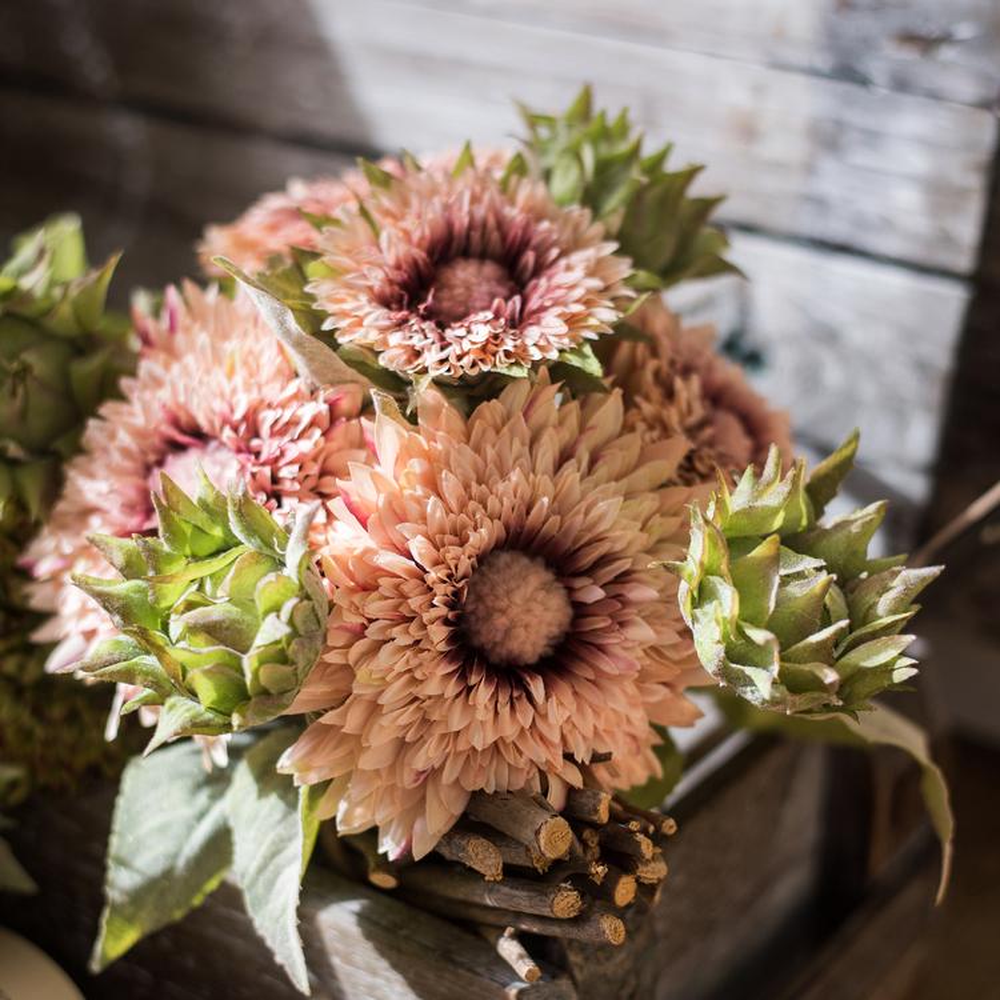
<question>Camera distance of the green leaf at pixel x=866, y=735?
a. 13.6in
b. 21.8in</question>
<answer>b. 21.8in</answer>
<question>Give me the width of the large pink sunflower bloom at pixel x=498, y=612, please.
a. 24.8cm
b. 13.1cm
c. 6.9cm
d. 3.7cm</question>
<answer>b. 13.1cm</answer>
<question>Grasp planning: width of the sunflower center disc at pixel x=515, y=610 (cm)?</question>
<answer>3.0cm.</answer>
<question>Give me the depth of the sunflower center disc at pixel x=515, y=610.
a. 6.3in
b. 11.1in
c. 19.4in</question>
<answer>c. 19.4in</answer>
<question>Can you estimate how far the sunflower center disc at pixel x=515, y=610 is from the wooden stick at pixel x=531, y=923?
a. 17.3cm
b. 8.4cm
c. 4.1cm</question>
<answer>b. 8.4cm</answer>
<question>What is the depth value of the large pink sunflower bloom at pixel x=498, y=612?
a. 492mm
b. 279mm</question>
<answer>a. 492mm</answer>
